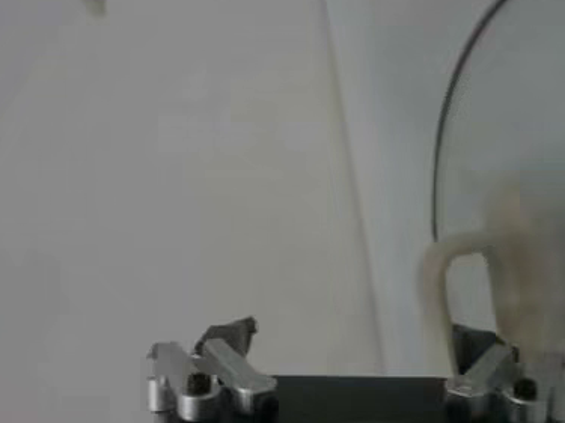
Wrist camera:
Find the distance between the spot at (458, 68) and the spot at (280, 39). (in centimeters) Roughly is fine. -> 31 cm or so.
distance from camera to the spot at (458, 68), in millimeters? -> About 278 mm from the camera.
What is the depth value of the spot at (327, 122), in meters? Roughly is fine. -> Roughly 0.55 m.
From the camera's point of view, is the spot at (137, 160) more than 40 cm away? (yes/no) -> yes
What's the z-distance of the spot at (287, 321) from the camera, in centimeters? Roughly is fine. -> Looks like 55 cm.
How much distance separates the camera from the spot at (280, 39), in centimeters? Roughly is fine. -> It's roughly 55 cm from the lens.
